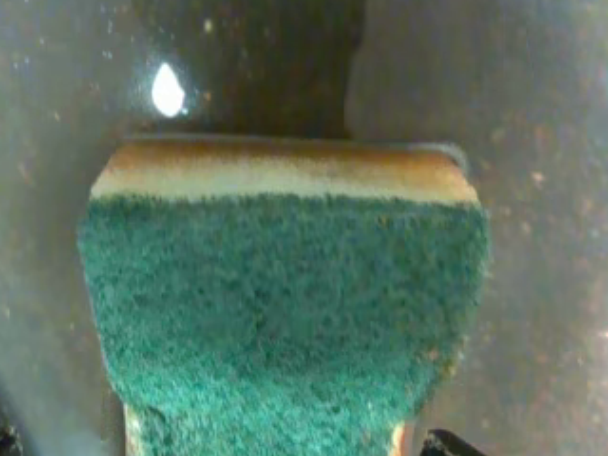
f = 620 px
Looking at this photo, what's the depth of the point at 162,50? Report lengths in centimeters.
10.0 cm.

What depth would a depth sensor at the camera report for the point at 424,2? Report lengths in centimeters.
10.1 cm.

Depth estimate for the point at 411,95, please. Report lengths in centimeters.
10.6 cm.

